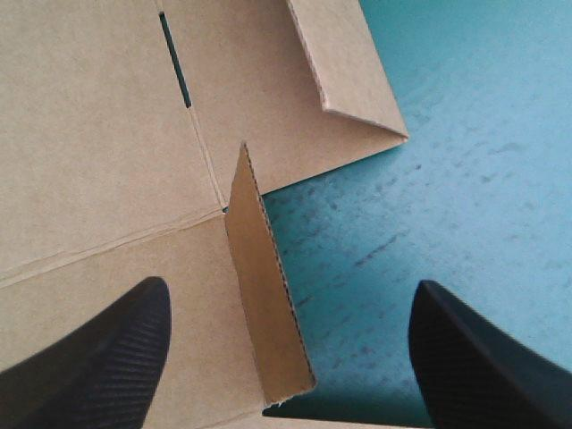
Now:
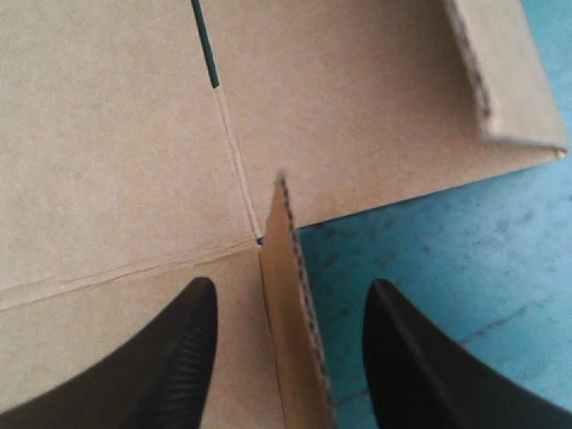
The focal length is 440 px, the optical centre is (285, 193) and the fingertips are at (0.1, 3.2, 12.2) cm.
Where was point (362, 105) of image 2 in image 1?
[289, 115]
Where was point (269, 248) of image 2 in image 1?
[234, 207]
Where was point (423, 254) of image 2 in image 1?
[332, 209]
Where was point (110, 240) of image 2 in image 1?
[111, 219]
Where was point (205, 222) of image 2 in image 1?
[184, 200]
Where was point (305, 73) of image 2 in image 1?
[251, 96]
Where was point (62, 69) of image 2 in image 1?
[68, 97]
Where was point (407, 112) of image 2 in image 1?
[317, 118]
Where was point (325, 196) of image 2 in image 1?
[268, 175]
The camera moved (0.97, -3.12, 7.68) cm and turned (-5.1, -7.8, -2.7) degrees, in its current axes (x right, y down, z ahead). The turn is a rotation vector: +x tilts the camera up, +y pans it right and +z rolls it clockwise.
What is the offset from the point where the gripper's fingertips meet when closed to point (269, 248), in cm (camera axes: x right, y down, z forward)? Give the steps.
In image 1: (234, 207)
Lens distortion: small
Corrected for the turn = (234, 207) rotated by (5.1, 7.8, 2.7) degrees = (294, 167)
Shift in y = 167 - 248 = -81 px
Pixels from centre = 167 - 193 = -26 px
Depth = (focal length · move down - pixels from centre · move ahead) / shift = (440 · (-3.12) - (-26) · 7.68) / (-81) = (-1372.8 - (-199.68)) / (-81) = -1173.12 / (-81) = 14.5 cm
Right of the camera = (x - centre x) · depth / focal length = (269 - 285) · 14.5 / 440 = -0.5 cm
Down from the camera = (y - centre y) · depth / focal length = (248 - 193) · 14.5 / 440 = 1.8 cm
Offset = (right, down, depth) - fingertips = (-0.5, 1.8, 14.5) - (0.1, 3.2, 12.2) = (-0.6, -1.4, 2.3) cm
If I closed now, would that point be between the fingertips? no
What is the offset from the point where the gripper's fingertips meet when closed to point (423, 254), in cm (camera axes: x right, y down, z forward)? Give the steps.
In image 1: (332, 209)
Lens distortion: small
Corrected for the turn = (332, 209) rotated by (5.1, 7.8, 2.7) degrees = (394, 173)
Shift in y = 173 - 254 = -81 px
Pixels from centre = 173 - 193 = -20 px
Depth = (focal length · move down - pixels from centre · move ahead) / shift = (440 · (-3.12) - (-20) · 7.68) / (-81) = (-1372.8 - (-153.6)) / (-81) = -1219.2 / (-81) = 15.1 cm
Right of the camera = (x - centre x) · depth / focal length = (423 - 285) · 15.1 / 440 = 4.7 cm
Down from the camera = (y - centre y) · depth / focal length = (254 - 193) · 15.1 / 440 = 2.1 cm
Offset = (right, down, depth) - fingertips = (4.7, 2.1, 15.1) - (0.1, 3.2, 12.2) = (4.6, -1.1, 2.9) cm
If I closed now, would that point be between the fingertips? no
